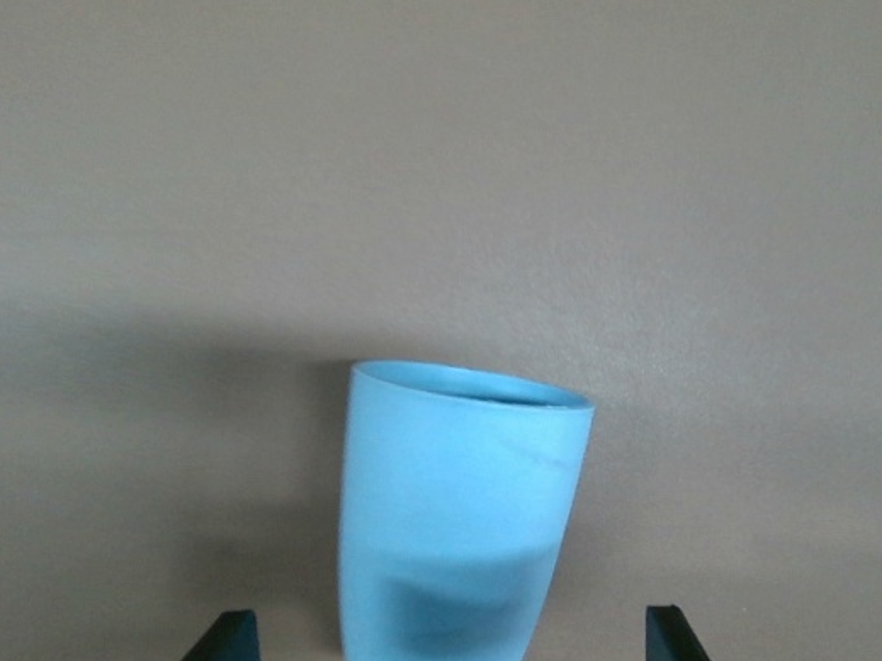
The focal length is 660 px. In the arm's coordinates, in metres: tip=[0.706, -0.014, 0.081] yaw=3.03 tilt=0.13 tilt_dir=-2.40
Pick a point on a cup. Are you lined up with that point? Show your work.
Cup: pixel (459, 514)
Where the gripper would land: (451, 598)
Offset right in the picture ≈ 0.001 m
Offset up in the picture ≈ 0.024 m
Picture right, in the arm's axes = (cos(yaw), sin(yaw)) = (cos(3.03), sin(3.03)) = (-0.994, 0.111)
Picture up, in the arm's axes = (-sin(yaw), cos(yaw)) = (-0.111, -0.994)
Move = offset right · picture right + offset up · picture up = 0.001 · (-0.994, 0.111) + 0.024 · (-0.111, -0.994) = (-0.004, -0.024) m
Goal = tip + move = (0.706, -0.014) + (-0.004, -0.024) = (0.702, -0.038) m
Distance to move = √((-0.004)² + (-0.024)²) = 0.024 m
Lined up (within 0.02 m)? 0.024 ≥ 0.02, so no
